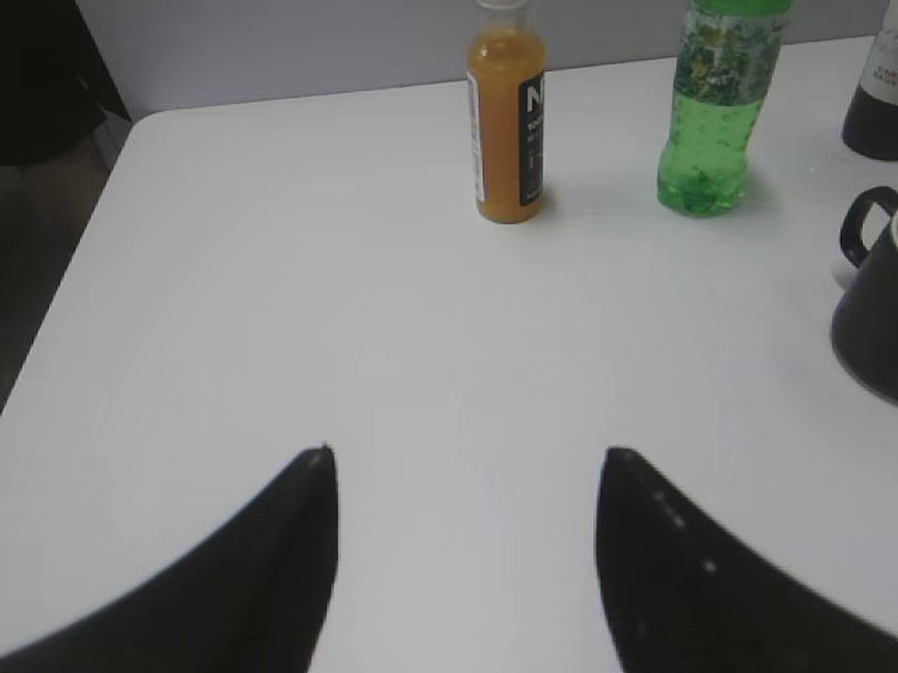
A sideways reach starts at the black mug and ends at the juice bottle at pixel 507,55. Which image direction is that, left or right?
Left

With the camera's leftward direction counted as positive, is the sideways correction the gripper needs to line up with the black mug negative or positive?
Negative

